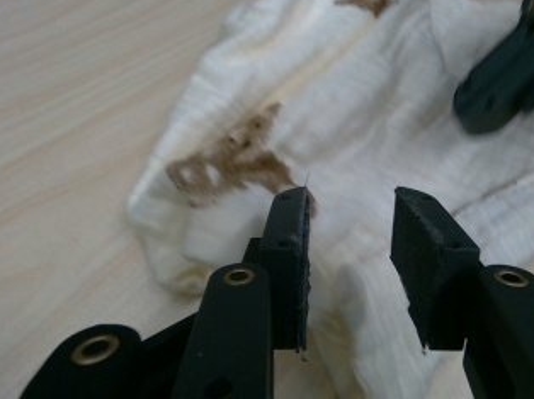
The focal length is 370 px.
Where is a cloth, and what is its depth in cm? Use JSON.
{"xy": [315, 106], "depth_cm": 17.0}
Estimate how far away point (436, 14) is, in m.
0.24
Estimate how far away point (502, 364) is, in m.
0.06
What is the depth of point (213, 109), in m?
0.15
